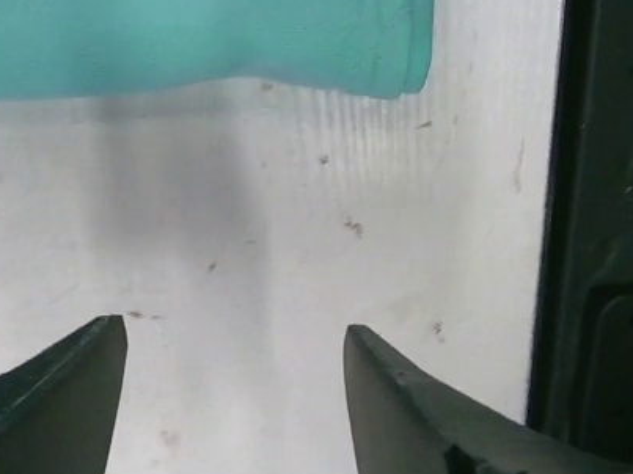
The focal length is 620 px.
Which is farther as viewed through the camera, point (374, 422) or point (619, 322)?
point (619, 322)

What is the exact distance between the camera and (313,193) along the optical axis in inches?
8.01

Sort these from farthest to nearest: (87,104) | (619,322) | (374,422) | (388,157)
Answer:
(619,322) → (388,157) → (87,104) → (374,422)

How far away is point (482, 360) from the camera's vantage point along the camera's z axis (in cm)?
23.5

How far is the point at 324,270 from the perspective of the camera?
21.3 centimetres

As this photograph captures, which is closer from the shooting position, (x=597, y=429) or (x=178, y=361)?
(x=178, y=361)

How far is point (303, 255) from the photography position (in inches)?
8.26

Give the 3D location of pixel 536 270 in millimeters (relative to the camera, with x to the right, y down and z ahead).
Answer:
(77, 12, 226)

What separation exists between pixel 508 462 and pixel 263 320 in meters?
0.151

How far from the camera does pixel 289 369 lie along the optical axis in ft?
0.735

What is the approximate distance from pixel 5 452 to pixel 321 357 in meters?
0.155

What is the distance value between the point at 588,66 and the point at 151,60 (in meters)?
0.135

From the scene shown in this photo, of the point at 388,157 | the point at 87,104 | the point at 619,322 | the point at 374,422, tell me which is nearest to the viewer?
the point at 374,422

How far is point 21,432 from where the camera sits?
0.267 feet

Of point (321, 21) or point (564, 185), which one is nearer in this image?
point (321, 21)

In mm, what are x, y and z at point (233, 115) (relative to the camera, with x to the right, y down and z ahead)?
(-26, -37, 191)

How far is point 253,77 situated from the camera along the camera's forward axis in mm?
188

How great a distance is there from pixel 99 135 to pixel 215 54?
4.3 centimetres

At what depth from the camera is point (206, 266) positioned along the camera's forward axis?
0.674 feet

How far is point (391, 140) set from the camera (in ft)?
0.662

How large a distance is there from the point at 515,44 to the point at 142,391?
0.170 meters

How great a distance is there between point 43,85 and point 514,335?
18.2 centimetres

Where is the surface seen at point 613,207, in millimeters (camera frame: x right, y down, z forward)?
(100, -10, 220)
